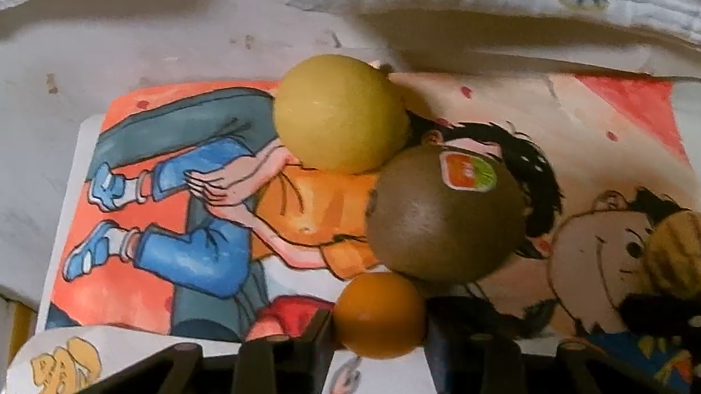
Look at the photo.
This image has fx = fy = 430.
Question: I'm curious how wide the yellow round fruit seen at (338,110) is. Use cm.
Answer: Probably around 6.2 cm.

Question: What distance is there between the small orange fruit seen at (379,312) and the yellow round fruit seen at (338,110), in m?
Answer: They're about 0.086 m apart.

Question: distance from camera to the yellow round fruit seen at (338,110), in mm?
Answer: It's roughly 176 mm from the lens.

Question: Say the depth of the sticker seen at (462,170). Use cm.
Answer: Depth: 15.5 cm.

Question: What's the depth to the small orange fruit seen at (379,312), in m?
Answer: Depth: 0.142 m.

